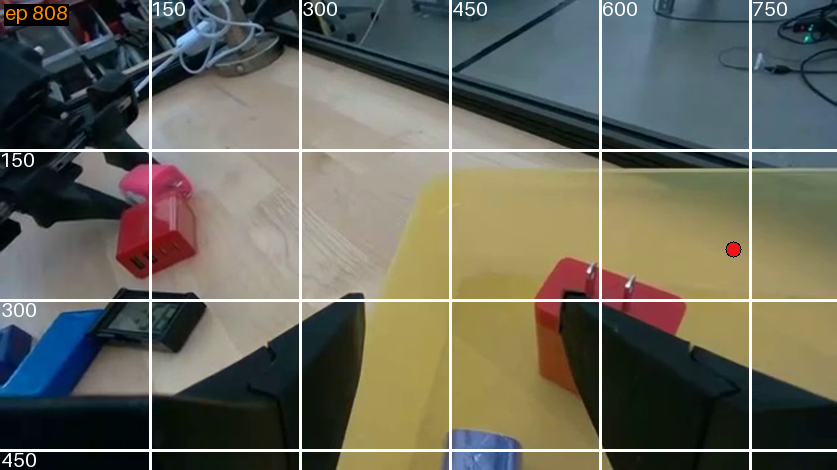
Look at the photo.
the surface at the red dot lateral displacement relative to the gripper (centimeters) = right by 12.8
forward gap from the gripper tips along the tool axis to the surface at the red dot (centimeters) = 7.6
